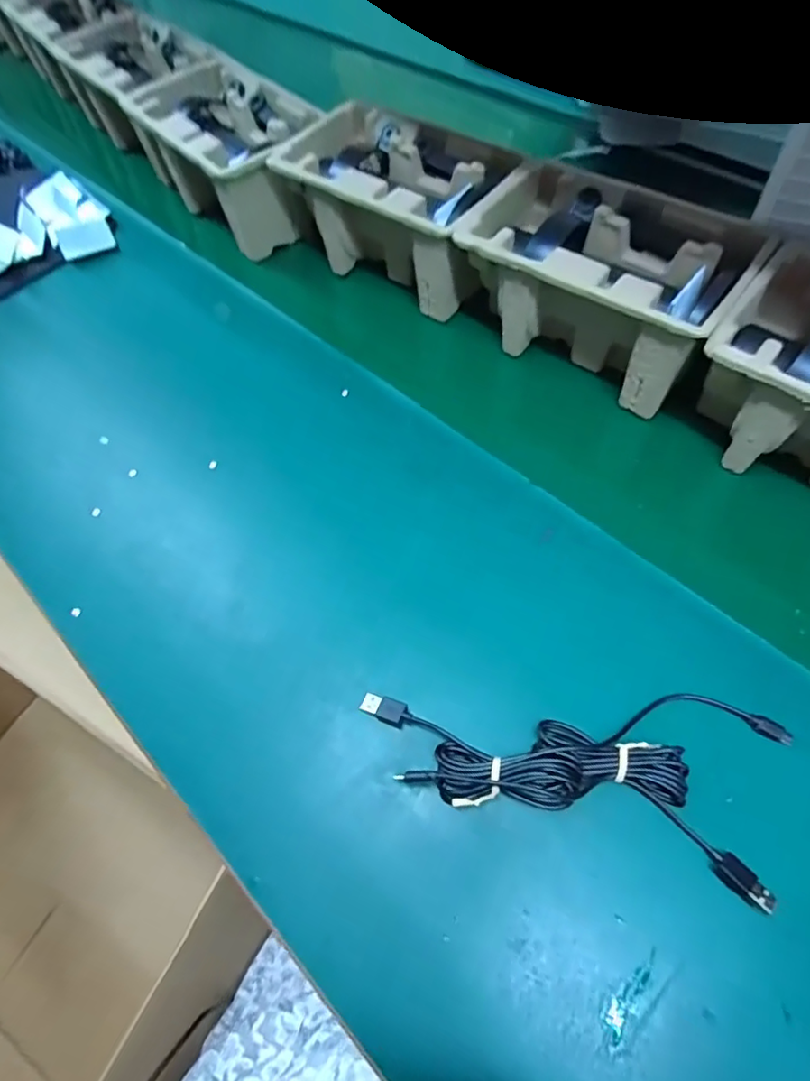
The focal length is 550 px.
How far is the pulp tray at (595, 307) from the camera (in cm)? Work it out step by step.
Endpoints: (472, 212), (716, 327)
True size ≈ 24.1 cm
Size in pixels = √((716 - 472)² + (327 - 212)²) = 270 px
Distance from the camera = focal length × true size / size in pixels = 550 × 24.1 / 270 = 49.1 cm
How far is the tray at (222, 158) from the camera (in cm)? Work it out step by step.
Endpoints: (133, 94), (307, 233)
True size ≈ 26.0 cm
Size in pixels = √((307 - 133)² + (233 - 94)²) = 223 px
Distance from the camera = focal length × true size / size in pixels = 550 × 26.0 / 223 = 64.1 cm
